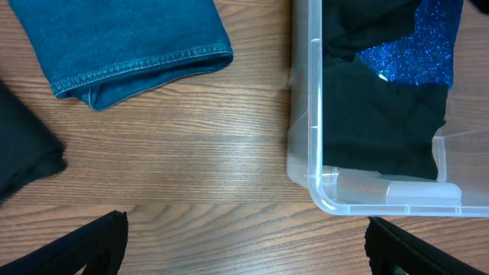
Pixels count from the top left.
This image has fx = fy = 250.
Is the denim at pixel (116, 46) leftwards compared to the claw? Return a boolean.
True

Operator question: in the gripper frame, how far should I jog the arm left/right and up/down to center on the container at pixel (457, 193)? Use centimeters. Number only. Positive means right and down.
(22.1, 9.2)

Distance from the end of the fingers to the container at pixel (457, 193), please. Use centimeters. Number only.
27.5

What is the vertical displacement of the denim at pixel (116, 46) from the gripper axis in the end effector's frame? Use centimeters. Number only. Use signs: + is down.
-4.3

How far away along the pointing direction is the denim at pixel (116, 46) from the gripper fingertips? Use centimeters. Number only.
22.7

